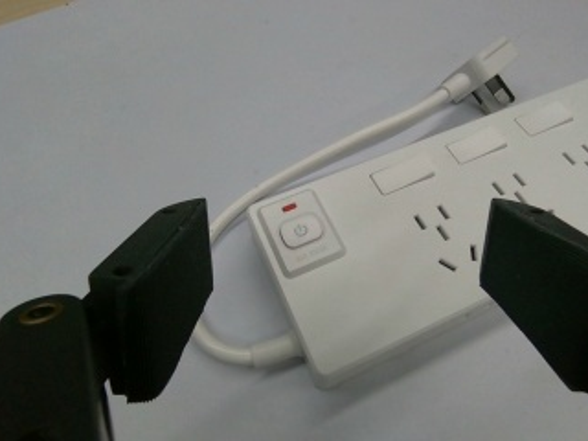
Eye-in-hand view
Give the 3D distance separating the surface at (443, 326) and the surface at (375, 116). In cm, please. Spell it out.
fourteen centimetres
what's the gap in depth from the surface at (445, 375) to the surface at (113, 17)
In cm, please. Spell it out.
fourteen centimetres
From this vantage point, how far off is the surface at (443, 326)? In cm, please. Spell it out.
sixteen centimetres
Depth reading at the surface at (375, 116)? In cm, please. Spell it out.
twenty-five centimetres
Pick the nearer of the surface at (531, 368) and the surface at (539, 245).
the surface at (539, 245)
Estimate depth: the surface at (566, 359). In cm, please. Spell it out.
eight centimetres
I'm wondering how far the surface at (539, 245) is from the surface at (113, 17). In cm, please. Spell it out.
thirty-four centimetres
